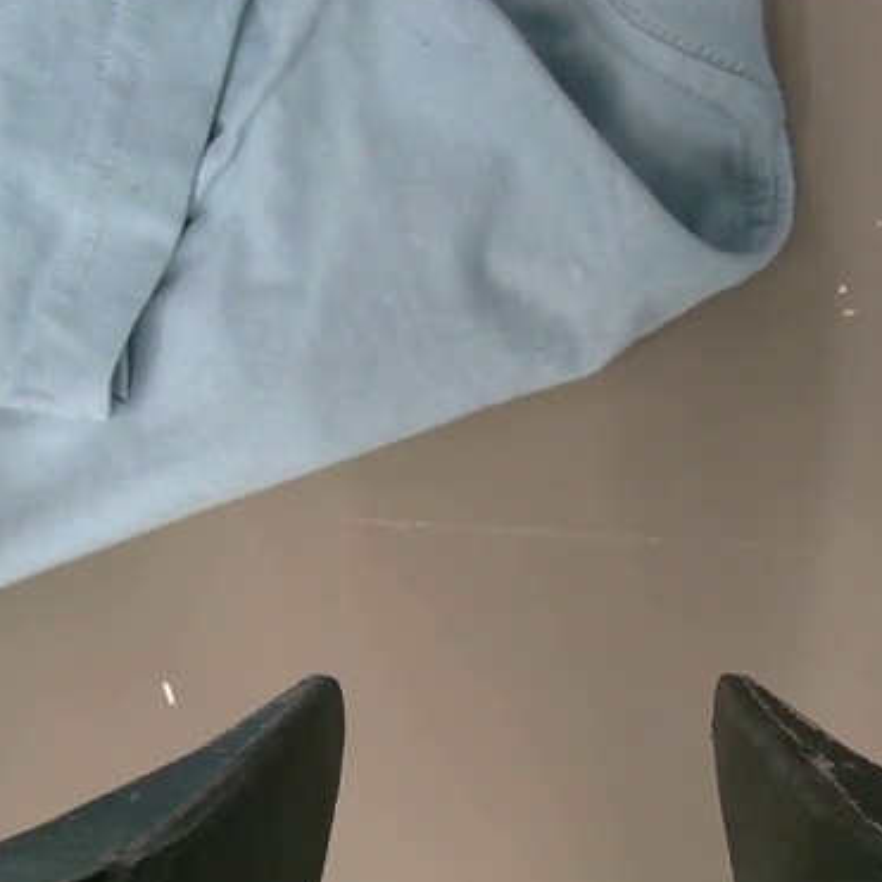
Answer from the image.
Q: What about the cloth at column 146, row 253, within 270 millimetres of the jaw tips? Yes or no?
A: yes
